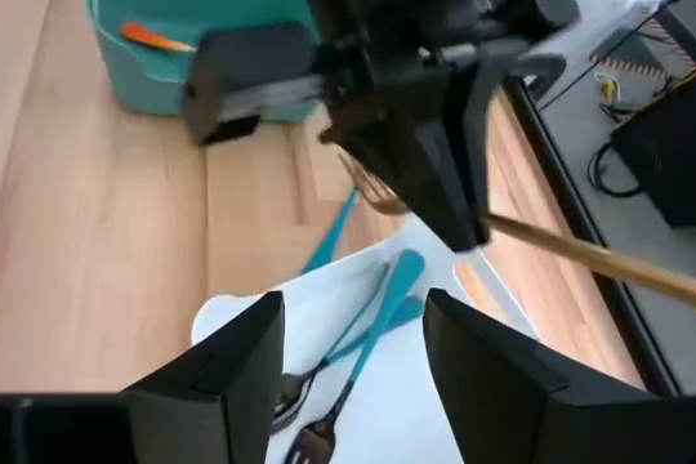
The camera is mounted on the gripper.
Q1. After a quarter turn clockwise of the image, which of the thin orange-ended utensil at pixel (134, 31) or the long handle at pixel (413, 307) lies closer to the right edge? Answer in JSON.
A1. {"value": "the thin orange-ended utensil"}

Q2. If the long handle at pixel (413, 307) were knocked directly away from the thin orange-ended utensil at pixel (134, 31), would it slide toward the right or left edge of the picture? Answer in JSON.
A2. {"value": "right"}

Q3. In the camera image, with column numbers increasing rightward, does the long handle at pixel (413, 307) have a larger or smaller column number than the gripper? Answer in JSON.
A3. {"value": "larger"}

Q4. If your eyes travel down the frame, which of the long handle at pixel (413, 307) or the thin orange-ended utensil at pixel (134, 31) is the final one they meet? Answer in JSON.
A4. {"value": "the long handle"}

